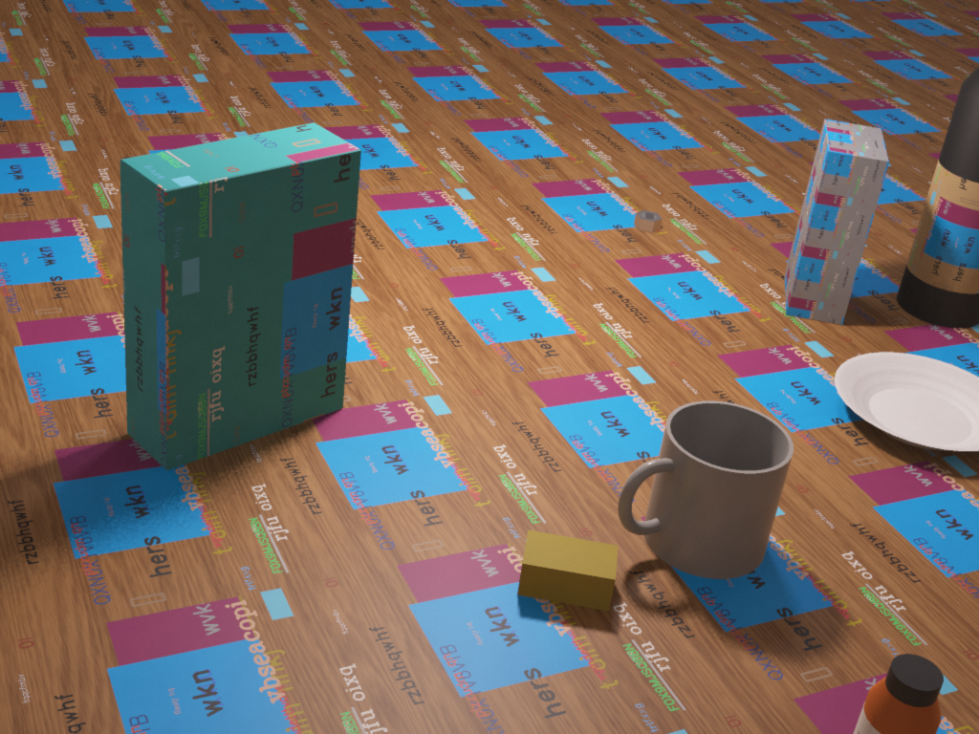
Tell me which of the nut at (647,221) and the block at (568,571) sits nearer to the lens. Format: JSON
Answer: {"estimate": "block"}
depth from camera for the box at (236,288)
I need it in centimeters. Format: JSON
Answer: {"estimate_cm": 96.3}
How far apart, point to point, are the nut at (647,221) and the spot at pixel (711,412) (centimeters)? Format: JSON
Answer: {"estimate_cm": 50.7}
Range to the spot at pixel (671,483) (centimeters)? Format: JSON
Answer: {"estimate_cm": 94.9}
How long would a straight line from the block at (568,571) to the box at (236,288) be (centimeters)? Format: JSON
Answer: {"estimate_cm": 31.1}
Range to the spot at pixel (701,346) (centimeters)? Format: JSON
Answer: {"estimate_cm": 126.2}
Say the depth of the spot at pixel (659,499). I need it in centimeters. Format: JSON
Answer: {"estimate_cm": 96.7}
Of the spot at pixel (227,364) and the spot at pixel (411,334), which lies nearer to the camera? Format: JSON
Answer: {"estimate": "spot at pixel (227,364)"}
